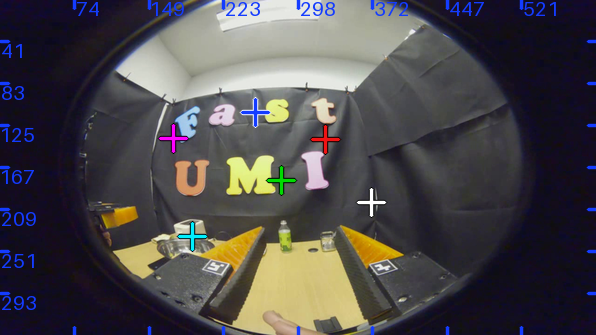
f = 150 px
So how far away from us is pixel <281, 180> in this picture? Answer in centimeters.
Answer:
107.8
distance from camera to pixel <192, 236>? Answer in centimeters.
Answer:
60.7
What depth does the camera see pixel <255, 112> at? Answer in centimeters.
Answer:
117.7
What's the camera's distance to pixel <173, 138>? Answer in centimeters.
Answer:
98.3
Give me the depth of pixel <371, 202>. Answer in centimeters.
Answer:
105.2
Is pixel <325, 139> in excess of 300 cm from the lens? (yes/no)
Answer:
No
